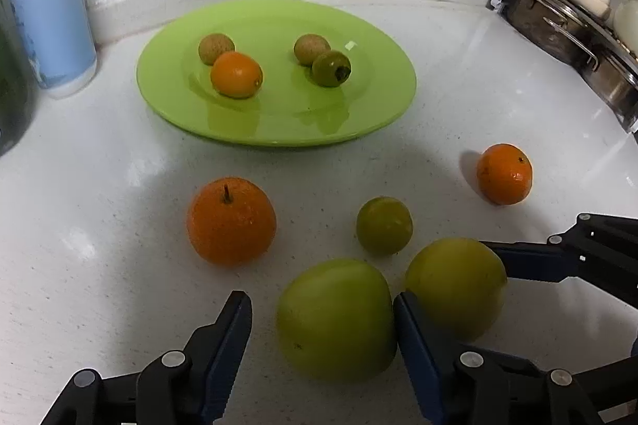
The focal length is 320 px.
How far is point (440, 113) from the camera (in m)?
0.25
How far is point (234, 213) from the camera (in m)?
0.13
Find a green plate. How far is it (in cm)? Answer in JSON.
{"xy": [292, 113], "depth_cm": 20.4}
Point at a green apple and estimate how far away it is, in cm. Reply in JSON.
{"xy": [335, 320], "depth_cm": 10.2}
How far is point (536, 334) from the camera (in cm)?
15.6
